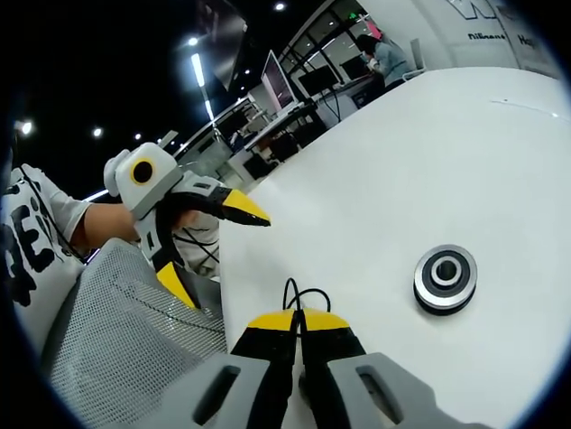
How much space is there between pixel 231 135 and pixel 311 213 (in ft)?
11.613

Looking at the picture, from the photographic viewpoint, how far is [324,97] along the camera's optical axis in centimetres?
195.3

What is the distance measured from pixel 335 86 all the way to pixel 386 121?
246.0 cm

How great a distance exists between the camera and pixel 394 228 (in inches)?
5.81

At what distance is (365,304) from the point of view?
115 millimetres

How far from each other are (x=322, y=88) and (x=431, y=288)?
2702 mm

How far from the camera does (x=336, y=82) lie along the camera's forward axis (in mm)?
2157

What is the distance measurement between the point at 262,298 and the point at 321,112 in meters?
2.232

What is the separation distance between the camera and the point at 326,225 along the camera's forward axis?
212mm

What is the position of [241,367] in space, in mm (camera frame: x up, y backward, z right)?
(-50, -47, -15)

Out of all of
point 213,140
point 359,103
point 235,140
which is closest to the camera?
point 359,103

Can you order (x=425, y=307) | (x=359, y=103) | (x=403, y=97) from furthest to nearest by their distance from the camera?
(x=359, y=103) > (x=403, y=97) > (x=425, y=307)

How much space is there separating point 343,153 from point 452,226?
0.879ft

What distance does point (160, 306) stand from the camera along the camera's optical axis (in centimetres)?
17.3

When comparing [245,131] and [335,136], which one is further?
[245,131]

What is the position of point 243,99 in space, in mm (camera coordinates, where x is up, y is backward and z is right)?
(3026, -4311, -1140)

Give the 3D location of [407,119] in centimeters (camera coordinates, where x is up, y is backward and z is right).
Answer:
(19.1, -28.9, 23.9)

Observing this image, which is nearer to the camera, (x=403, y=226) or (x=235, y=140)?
(x=403, y=226)

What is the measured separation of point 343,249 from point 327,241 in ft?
0.080

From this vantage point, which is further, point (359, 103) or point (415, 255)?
point (359, 103)

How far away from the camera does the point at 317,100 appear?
2074mm

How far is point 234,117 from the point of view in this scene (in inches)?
121.08

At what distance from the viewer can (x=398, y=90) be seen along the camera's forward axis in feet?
1.642
